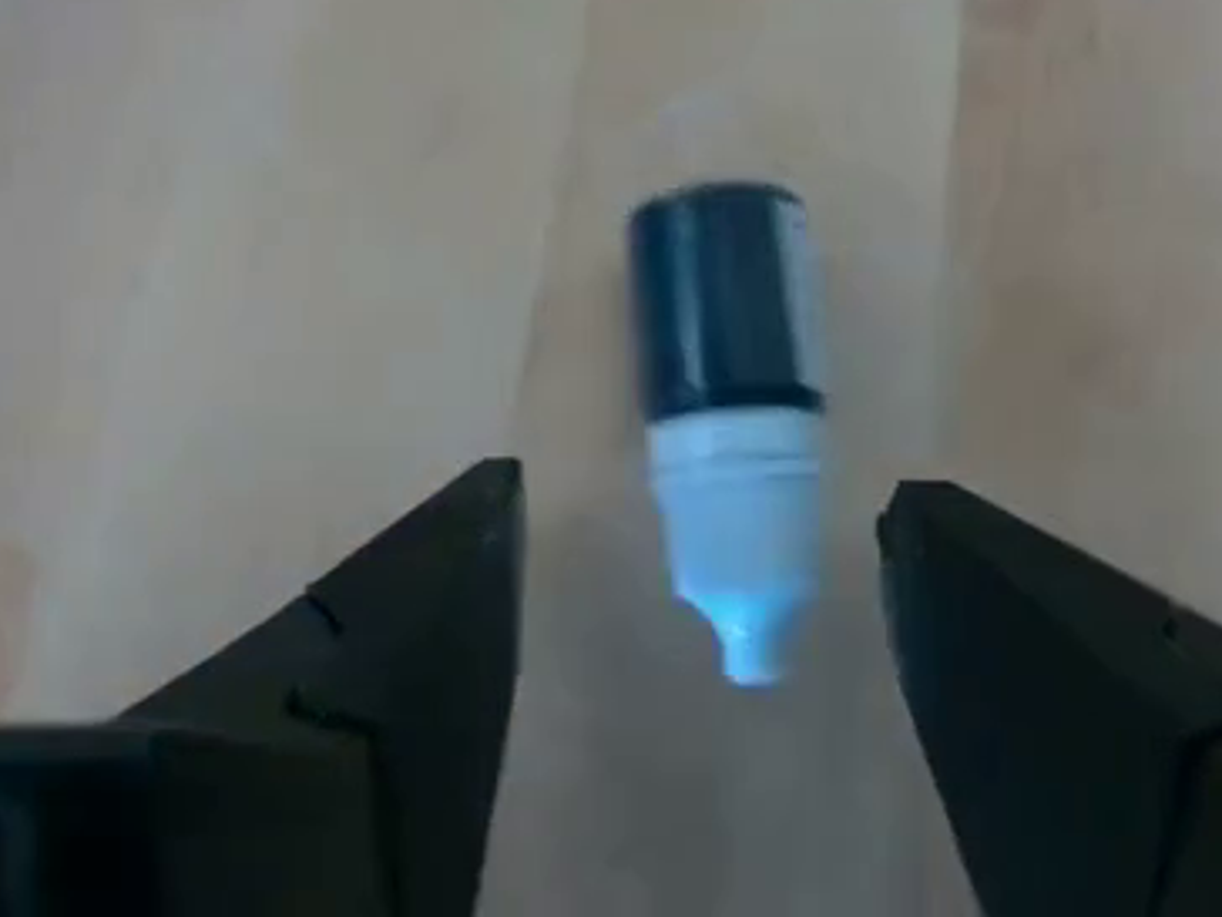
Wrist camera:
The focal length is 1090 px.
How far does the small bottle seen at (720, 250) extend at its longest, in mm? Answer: 52 mm end to end.
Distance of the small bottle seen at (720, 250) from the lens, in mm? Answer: About 114 mm from the camera.
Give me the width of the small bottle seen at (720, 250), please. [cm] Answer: Just about 1.8 cm.
